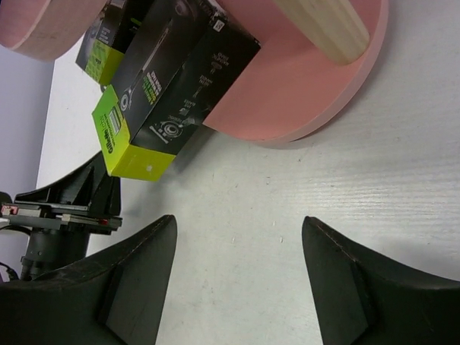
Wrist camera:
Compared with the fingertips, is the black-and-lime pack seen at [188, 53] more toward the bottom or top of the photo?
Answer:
Top
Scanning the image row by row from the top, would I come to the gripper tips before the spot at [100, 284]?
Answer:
Yes
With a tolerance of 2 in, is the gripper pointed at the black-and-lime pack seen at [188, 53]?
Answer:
Yes
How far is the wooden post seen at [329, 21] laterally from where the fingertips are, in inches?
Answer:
Right: 2.1 in
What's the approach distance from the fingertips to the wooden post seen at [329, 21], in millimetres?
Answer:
Approximately 93 mm
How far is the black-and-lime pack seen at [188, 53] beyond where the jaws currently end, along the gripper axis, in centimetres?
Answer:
Approximately 14.5 cm
